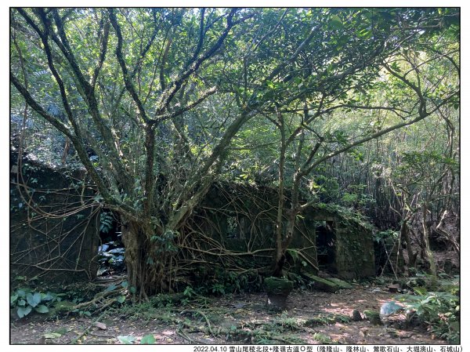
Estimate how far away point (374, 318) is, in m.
4.738
